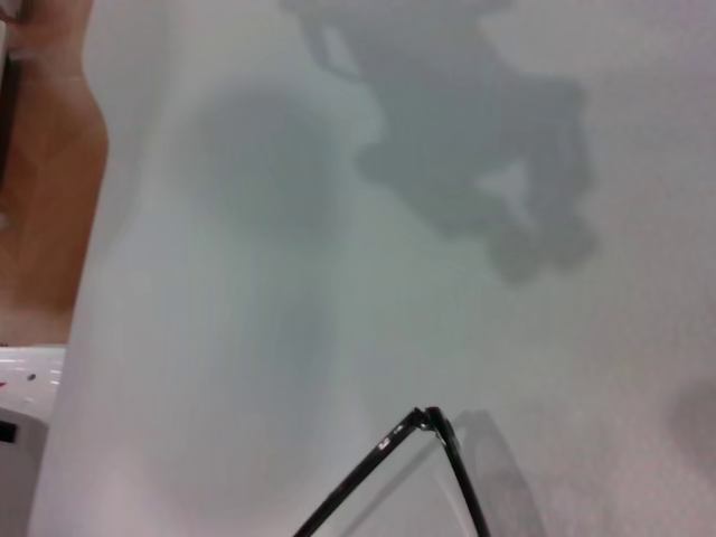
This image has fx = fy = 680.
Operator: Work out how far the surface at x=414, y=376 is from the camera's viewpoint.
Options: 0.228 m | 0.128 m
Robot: 0.228 m
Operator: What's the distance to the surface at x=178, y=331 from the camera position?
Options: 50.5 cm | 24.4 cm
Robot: 24.4 cm
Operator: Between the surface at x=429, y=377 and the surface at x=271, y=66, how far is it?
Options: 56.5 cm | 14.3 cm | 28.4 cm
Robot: 14.3 cm
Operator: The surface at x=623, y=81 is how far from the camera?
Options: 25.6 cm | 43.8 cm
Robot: 25.6 cm
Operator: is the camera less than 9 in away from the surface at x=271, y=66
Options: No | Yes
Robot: No
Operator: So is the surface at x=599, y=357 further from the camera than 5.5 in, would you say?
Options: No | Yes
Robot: Yes
